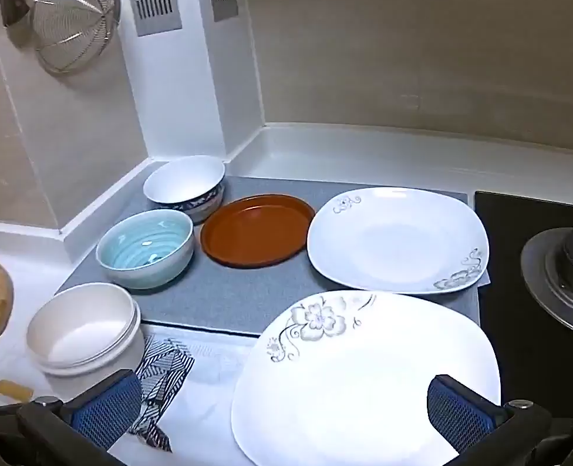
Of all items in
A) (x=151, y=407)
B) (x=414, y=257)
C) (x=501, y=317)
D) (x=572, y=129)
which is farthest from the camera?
(x=572, y=129)

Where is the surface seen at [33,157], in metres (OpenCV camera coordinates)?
(-0.314, -0.101, 0.474)

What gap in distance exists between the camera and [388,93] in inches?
25.89

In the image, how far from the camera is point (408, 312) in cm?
39.0

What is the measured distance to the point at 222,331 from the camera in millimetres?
426

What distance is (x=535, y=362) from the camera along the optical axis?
343mm

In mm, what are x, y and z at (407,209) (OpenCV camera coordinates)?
(155, -32, 550)

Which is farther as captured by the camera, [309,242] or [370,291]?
[309,242]

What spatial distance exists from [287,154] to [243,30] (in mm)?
230

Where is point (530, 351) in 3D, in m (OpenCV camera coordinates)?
(0.230, 0.107, 0.354)

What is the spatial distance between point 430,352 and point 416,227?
20.9 centimetres

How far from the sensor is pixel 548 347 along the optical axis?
0.355 m

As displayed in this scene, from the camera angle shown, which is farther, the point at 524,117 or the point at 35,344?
the point at 524,117

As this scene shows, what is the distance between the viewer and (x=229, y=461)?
30.0 cm

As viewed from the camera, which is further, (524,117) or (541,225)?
(524,117)

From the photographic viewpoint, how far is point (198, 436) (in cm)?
32.1

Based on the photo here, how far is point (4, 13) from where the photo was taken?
0.372m

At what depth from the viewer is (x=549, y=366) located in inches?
13.21

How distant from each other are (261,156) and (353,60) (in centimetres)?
22.4

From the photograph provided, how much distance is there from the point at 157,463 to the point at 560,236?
0.527 meters

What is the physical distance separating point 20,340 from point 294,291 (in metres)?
0.328

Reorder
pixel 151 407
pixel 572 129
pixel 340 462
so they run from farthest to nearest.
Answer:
pixel 572 129 → pixel 151 407 → pixel 340 462

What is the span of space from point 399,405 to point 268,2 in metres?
0.604
